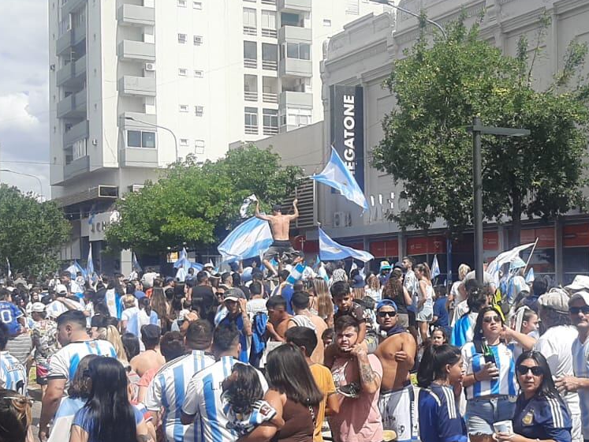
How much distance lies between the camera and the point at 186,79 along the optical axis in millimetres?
63283

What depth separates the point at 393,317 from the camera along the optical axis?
28.3 ft

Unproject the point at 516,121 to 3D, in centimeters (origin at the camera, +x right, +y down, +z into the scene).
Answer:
(562, -251, 2386)

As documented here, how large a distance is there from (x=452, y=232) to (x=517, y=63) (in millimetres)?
4810

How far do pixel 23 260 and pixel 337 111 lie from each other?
25.5 metres

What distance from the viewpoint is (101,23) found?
63.1 meters

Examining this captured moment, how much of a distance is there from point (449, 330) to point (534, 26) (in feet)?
57.8

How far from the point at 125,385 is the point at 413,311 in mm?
8838

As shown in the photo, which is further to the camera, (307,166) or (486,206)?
(307,166)

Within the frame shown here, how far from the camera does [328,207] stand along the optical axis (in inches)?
1567

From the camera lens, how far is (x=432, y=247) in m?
32.3

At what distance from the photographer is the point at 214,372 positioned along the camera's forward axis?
252 inches

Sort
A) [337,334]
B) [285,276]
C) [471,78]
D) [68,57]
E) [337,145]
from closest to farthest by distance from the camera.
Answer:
1. [337,334]
2. [285,276]
3. [471,78]
4. [337,145]
5. [68,57]

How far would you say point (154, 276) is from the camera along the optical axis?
77.4 ft

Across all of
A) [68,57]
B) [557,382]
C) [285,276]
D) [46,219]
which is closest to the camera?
[557,382]

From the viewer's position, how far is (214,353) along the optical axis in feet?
21.9

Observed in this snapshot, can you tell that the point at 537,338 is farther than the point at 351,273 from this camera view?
No

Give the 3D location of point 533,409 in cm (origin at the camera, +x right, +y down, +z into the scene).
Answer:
(141, 111, 545)

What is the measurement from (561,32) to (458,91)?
564 centimetres

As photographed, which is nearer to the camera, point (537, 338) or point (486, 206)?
point (537, 338)

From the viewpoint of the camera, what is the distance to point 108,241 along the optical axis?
50873 mm

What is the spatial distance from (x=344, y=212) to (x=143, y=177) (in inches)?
1049

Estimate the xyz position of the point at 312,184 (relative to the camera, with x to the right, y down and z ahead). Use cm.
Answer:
(81, -158, 4128)
